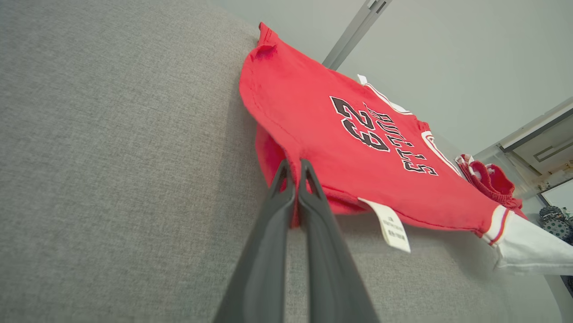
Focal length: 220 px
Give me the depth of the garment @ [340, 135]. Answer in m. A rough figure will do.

0.24

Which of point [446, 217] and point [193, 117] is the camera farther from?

point [446, 217]

